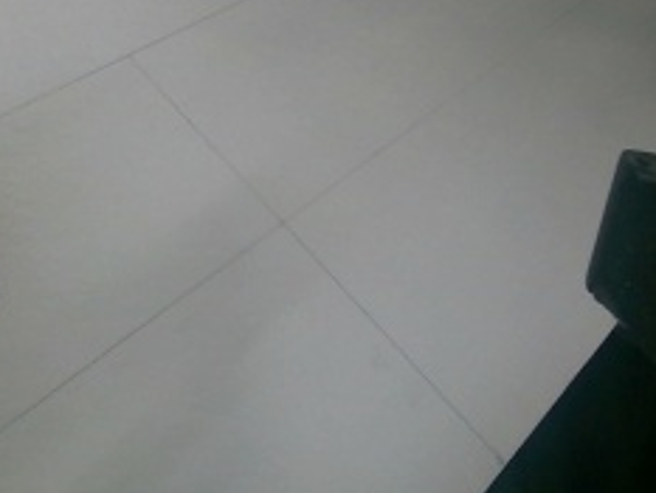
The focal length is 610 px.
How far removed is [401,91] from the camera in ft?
0.885

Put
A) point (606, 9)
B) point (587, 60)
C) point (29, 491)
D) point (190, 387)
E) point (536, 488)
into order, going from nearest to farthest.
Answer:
1. point (29, 491)
2. point (190, 387)
3. point (536, 488)
4. point (587, 60)
5. point (606, 9)

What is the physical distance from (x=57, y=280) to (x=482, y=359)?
0.483ft

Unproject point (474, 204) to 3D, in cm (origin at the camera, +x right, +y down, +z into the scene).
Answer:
(5.8, -1.7, 25.4)

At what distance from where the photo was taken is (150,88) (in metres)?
0.231

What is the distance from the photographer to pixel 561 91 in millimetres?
300

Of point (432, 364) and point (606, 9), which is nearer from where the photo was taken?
point (432, 364)

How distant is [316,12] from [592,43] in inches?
5.73

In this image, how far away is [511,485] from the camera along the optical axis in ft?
0.677

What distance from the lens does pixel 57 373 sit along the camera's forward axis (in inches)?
6.90

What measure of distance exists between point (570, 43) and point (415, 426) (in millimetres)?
216

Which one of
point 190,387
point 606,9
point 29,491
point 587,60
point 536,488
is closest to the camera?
point 29,491

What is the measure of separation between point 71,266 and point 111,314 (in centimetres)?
2.1

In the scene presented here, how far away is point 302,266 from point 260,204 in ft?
0.092

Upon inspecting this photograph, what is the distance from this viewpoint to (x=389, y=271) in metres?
0.227

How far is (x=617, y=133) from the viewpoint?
0.979ft

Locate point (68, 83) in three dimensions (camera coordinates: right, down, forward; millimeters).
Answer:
(-98, -62, 220)

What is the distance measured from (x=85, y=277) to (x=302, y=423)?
83 mm

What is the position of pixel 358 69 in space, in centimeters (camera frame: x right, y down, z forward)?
(1.3, -7.7, 26.8)

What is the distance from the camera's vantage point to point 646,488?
222 mm

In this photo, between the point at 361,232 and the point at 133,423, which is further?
the point at 361,232

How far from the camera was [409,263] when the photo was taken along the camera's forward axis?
23.2 centimetres

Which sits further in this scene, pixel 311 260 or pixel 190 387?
pixel 311 260
